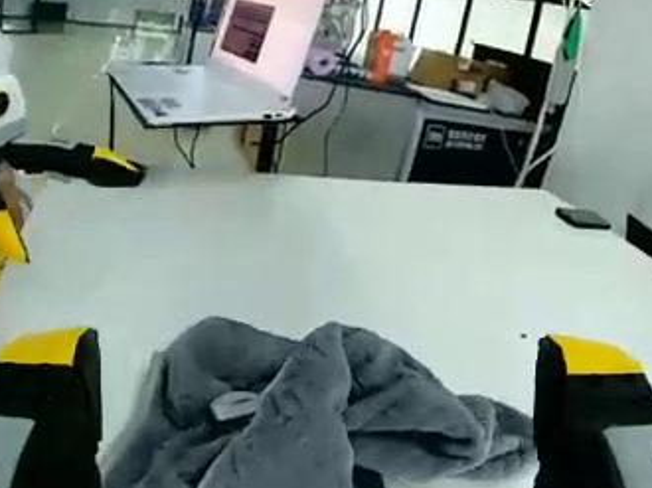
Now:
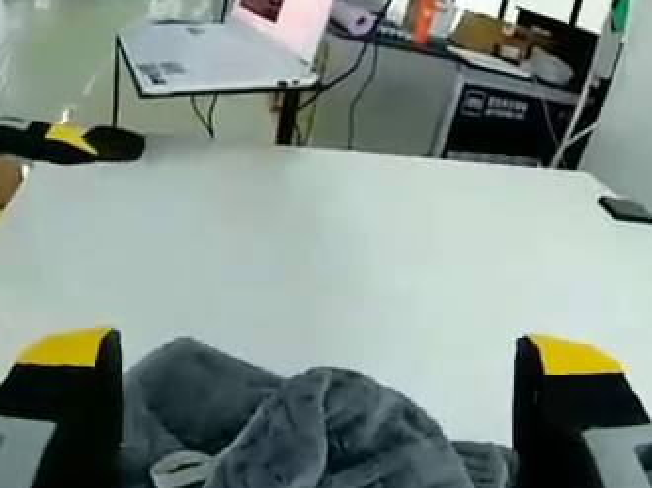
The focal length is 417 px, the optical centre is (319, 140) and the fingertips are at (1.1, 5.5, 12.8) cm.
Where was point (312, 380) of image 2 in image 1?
[329, 328]
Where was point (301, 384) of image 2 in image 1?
[322, 330]
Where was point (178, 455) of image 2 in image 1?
[230, 395]
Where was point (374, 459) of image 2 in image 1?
[384, 390]
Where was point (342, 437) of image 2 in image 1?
[357, 373]
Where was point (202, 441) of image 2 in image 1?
[247, 385]
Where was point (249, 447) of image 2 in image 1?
[290, 379]
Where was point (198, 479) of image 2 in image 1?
[250, 411]
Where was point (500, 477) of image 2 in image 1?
[490, 417]
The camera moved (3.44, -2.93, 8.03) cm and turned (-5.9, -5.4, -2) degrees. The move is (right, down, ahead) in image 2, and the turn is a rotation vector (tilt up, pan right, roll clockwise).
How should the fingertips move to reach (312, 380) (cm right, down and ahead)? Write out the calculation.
In image 1: (329, 328)
Lens distortion: too large to triangulate
Depth ≈ 20.8 cm
Right of the camera ≈ -0.4 cm
Down from the camera ≈ 13.6 cm
Offset = (right, down, depth) - fingertips = (-0.4, 13.6, 20.8) - (1.1, 5.5, 12.8) = (-1.5, 8.1, 8.0) cm
Would the fingertips close on that exact spot? no
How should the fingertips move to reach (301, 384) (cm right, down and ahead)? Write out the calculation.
In image 1: (322, 330)
Lens distortion: too large to triangulate
Depth ≈ 20.6 cm
Right of the camera ≈ -1.0 cm
Down from the camera ≈ 13.7 cm
Offset = (right, down, depth) - fingertips = (-1.0, 13.7, 20.6) - (1.1, 5.5, 12.8) = (-2.1, 8.2, 7.8) cm
Would the fingertips close on that exact spot? no
